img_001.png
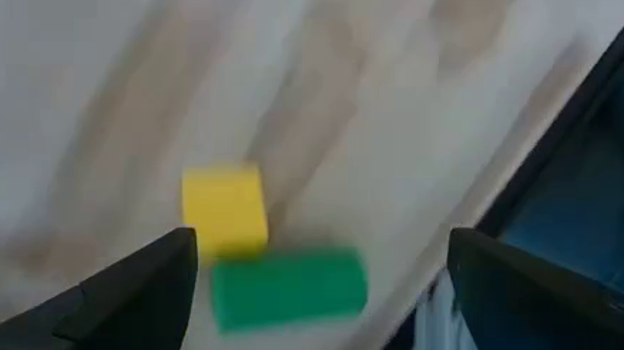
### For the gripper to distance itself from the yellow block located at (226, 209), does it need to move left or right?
right

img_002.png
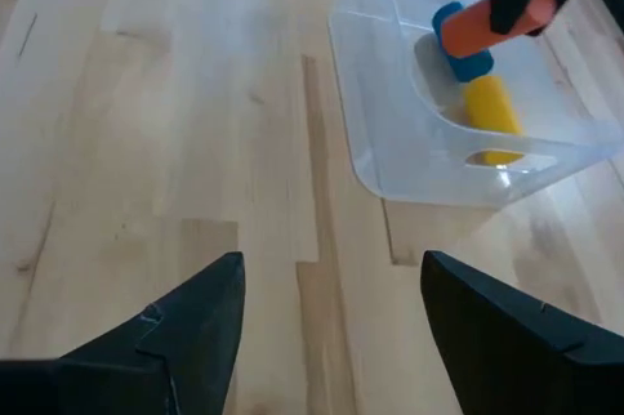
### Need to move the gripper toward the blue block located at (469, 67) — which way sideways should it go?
right

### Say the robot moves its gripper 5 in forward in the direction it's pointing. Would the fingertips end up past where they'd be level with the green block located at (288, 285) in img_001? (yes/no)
Yes

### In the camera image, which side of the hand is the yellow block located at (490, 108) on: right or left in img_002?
right

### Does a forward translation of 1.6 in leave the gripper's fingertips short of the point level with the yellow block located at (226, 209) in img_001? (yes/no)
Yes

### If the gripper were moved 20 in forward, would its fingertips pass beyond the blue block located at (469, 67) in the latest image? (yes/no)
Yes

